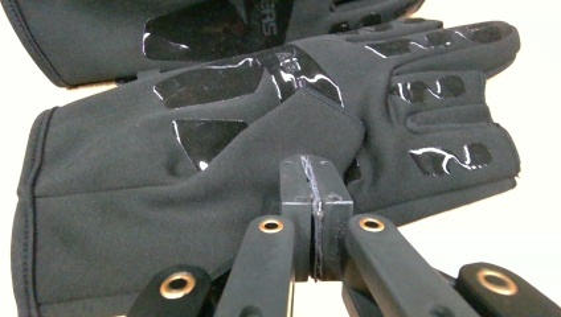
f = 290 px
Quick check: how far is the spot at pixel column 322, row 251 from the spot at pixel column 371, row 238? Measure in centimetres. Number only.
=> 1.9
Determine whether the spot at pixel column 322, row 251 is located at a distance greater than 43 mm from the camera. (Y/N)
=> Y
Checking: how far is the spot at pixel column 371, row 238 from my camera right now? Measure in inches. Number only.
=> 2.7
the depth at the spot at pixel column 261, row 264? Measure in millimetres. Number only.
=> 60
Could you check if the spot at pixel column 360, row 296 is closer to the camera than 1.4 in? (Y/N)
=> N
